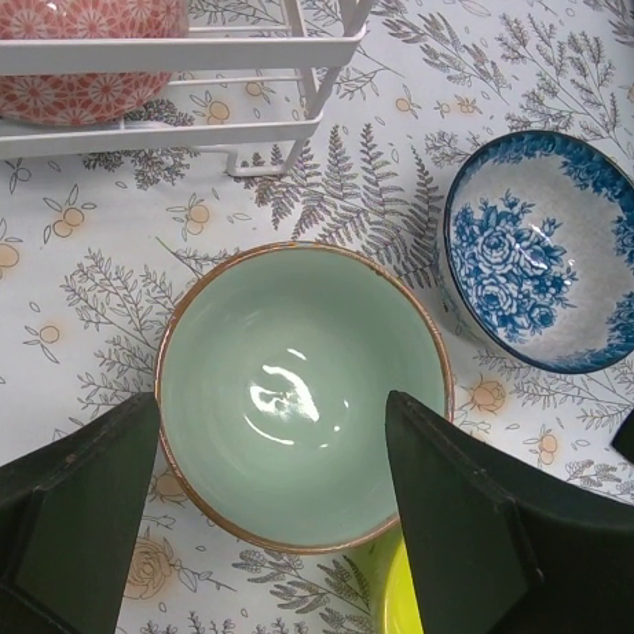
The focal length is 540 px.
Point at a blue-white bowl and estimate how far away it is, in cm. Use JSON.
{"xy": [553, 248], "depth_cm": 29.8}
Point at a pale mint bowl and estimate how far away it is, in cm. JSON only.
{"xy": [303, 392], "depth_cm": 25.1}
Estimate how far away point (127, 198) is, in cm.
26.8
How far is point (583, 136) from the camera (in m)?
0.337
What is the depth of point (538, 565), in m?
0.063
